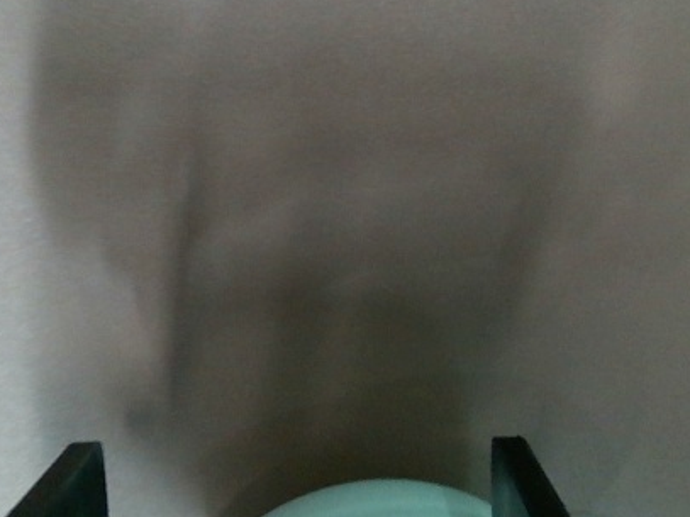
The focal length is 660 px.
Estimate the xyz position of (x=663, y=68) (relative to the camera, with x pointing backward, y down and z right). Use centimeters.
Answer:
(-15.5, -4.6, 7.7)

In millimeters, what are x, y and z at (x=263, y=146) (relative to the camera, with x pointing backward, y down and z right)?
(-154, -27, -19)

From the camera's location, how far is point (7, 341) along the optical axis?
172mm

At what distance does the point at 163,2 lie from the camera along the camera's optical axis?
13.5 cm

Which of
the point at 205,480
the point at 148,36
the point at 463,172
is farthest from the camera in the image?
the point at 205,480

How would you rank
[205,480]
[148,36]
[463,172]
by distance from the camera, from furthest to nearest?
1. [205,480]
2. [463,172]
3. [148,36]

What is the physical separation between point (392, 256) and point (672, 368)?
0.100m

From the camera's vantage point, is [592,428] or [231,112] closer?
[231,112]

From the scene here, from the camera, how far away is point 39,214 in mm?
155

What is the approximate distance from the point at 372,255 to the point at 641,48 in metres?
0.083

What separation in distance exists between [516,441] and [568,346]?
58 millimetres

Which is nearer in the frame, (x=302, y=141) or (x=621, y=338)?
(x=302, y=141)

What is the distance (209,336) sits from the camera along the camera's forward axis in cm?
17.8

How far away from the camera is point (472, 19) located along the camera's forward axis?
144mm

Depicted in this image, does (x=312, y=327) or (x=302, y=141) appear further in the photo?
(x=312, y=327)

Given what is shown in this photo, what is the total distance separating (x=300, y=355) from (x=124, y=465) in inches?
2.51

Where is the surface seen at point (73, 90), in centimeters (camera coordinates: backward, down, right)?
(-14.2, -3.7, -6.0)

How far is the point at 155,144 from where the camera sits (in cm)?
15.0

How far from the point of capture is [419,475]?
0.211 meters

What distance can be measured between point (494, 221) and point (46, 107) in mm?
111

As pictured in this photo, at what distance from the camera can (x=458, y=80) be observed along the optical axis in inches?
5.95

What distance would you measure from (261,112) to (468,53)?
5.0cm

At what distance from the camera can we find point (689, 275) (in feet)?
0.614
